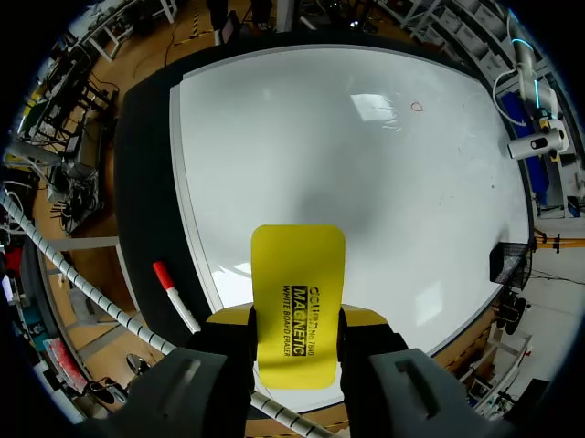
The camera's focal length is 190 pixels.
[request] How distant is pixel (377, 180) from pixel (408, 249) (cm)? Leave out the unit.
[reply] 10.1
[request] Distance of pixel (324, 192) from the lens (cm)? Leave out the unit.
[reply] 21.6
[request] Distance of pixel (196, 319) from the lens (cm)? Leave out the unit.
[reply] 20.2
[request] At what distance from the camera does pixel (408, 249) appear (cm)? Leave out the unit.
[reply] 22.4
